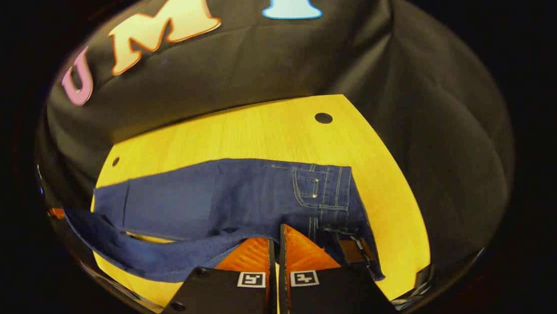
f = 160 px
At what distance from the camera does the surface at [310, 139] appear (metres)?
0.368
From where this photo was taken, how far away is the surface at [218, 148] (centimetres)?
36.5
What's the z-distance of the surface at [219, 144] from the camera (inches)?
14.7
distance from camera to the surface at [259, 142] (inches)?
14.5
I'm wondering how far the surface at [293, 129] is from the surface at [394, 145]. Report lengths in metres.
0.608
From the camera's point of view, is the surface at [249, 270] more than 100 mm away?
No.
